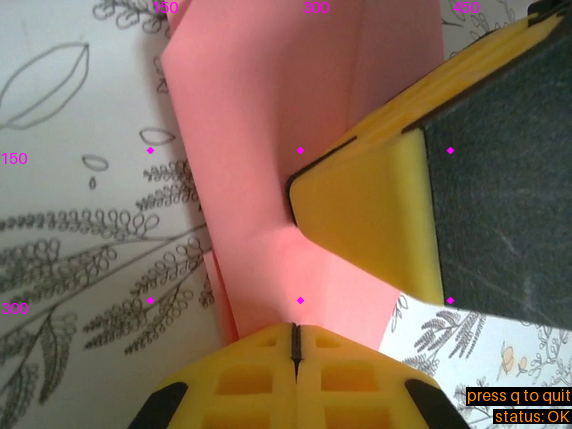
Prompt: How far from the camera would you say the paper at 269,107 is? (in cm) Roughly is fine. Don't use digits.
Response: nine centimetres

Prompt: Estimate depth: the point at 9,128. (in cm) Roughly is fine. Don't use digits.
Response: six centimetres

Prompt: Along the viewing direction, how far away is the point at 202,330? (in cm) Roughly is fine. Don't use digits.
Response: eight centimetres

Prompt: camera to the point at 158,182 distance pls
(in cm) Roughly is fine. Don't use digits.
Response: seven centimetres

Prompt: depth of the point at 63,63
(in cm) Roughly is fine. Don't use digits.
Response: six centimetres

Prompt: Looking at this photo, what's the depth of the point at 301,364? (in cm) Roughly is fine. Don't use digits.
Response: seven centimetres

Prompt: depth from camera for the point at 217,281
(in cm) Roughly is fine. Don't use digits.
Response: eight centimetres

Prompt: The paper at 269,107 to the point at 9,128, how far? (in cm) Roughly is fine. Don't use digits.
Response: five centimetres

